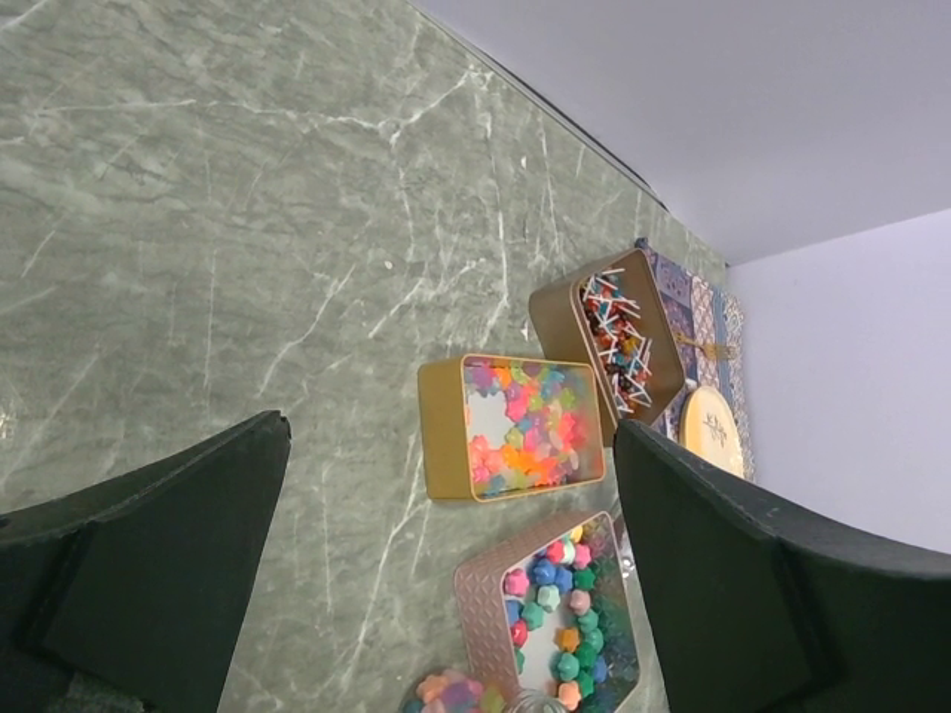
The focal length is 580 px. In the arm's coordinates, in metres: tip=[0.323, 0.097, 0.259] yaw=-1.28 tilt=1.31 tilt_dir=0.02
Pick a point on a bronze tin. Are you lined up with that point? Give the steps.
Bronze tin: at (443, 431)
Going straight down, the gripper lands at: (144, 486)
Gap right in the image ≈ 0.200 m
Gap up in the image ≈ 0.058 m
Image right, in the arm's axes = (cos(yaw), sin(yaw)) = (cos(-1.28), sin(-1.28)) = (0.287, -0.958)
Image up, in the arm's axes = (-sin(yaw), cos(yaw)) = (0.958, 0.287)
Move = gap right · image right + gap up · image up = 0.200 · (0.287, -0.958) + 0.058 · (0.958, 0.287) = (0.113, -0.175) m
Target = tip + move = (0.323, 0.097) + (0.113, -0.175) = (0.436, -0.078) m
Distance to move = √(0.113² + (-0.175)²) = 0.208 m
Lined up (within 0.02 m)? 0.208 ≥ 0.02, so no
